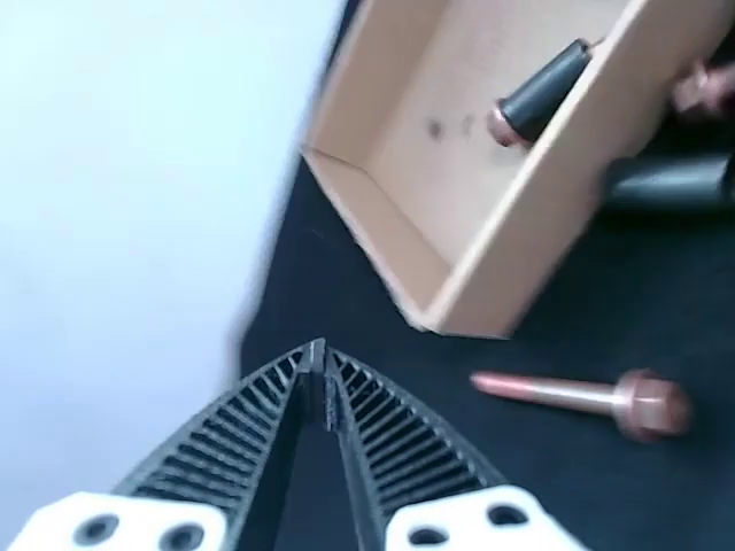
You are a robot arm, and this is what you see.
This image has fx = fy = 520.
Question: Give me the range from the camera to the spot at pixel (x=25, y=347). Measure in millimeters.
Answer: 374 millimeters

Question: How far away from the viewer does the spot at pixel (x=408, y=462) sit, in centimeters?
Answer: 8.6 centimeters

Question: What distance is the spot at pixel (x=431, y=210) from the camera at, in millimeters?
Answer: 244 millimeters

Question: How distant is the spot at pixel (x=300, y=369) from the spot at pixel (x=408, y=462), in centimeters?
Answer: 3.7 centimeters

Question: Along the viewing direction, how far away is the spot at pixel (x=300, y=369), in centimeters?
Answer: 11.5 centimeters

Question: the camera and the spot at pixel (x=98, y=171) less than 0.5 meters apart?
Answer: Yes

